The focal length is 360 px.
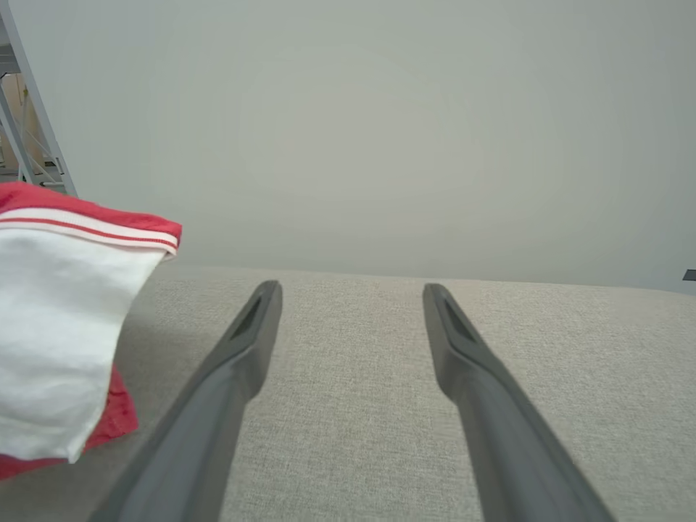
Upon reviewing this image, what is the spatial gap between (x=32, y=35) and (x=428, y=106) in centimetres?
68.1

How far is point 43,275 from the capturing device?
6.32 inches

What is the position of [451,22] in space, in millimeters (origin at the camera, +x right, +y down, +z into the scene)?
(134, -309, 455)

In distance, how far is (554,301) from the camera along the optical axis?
378 millimetres

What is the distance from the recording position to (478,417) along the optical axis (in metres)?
0.070

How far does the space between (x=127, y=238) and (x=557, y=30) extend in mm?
536

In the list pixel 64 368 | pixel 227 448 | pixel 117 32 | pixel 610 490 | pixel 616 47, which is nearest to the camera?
pixel 227 448

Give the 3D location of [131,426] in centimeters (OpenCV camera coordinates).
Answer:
(-14.2, 10.9, 22.6)

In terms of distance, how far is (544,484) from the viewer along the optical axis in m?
0.054

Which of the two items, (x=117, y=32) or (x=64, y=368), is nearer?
(x=64, y=368)

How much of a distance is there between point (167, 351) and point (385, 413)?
19.2 centimetres

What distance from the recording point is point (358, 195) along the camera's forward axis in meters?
0.593

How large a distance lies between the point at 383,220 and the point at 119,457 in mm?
479

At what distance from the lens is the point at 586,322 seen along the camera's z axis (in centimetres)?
33.9

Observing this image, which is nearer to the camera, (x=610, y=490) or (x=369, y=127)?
(x=610, y=490)

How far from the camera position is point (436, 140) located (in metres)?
0.529

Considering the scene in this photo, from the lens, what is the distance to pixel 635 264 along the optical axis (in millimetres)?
564
